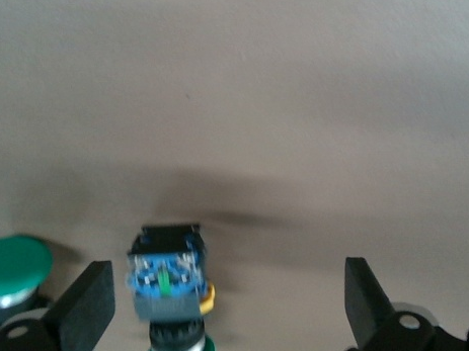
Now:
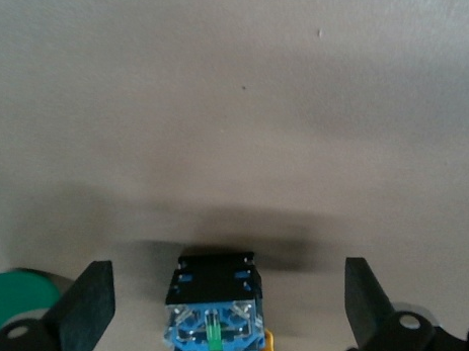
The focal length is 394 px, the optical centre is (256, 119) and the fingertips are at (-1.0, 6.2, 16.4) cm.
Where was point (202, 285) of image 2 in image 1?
[156, 245]
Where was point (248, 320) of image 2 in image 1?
[189, 269]
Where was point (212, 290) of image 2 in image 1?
[162, 247]
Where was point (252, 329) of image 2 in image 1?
[192, 277]
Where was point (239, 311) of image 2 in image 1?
[182, 262]
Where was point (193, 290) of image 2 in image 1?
[149, 247]
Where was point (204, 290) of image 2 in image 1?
[156, 247]
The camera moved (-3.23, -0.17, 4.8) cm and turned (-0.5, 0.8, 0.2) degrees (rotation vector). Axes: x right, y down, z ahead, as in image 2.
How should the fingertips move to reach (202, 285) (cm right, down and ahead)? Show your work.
Same point in image 1: (156, 245)
Lens distortion: small
Without the rotation = (156, 245) rotated by (0.5, -0.8, -0.2) degrees = (151, 242)
Parallax in x = 151 − 202 = -51 px
Pixels from centre = 151 − 256 = -105 px
Depth = (focal length × move right − pixels from centre × move ahead) / parallax = (394 × (-3.23) − (-105) × 4.8) / (-51) = (-1272.62 − (-504)) / (-51) = -768.62 / (-51) = 15.1 cm
Right of the camera = (x − centre x) × depth / focal length = (202 − 256) × 15.1 / 394 = -2.1 cm
Down from the camera = (y − centre y) × depth / focal length = (285 − 119) × 15.1 / 394 = 6.4 cm
From the fingertips = (right, down, depth) − fingertips = (-2.1, 6.4, 15.1) − (-1.0, 6.2, 16.4) = (-1.1, 0.2, -1.3) cm
Between the fingers? yes
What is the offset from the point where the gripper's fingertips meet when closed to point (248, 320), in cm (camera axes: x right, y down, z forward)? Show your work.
Same point in image 1: (189, 269)
Lens distortion: small
Without the rotation = (189, 269) rotated by (0.5, -0.8, -0.2) degrees = (184, 266)
Parallax in x = 184 − 248 = -64 px
Pixels from centre = 184 − 256 = -72 px
Depth = (focal length × move right − pixels from centre × move ahead) / parallax = (394 × (-3.23) − (-72) × 4.8) / (-64) = (-1272.62 − (-345.6)) / (-64) = -927.02 / (-64) = 14.5 cm
Right of the camera = (x − centre x) × depth / focal length = (248 − 256) × 14.5 / 394 = -0.3 cm
Down from the camera = (y − centre y) × depth / focal length = (320 − 119) × 14.5 / 394 = 7.4 cm
From the fingertips = (right, down, depth) − fingertips = (-0.3, 7.4, 14.5) − (-1.0, 6.2, 16.4) = (0.7, 1.2, -1.9) cm
Between the fingers? maybe
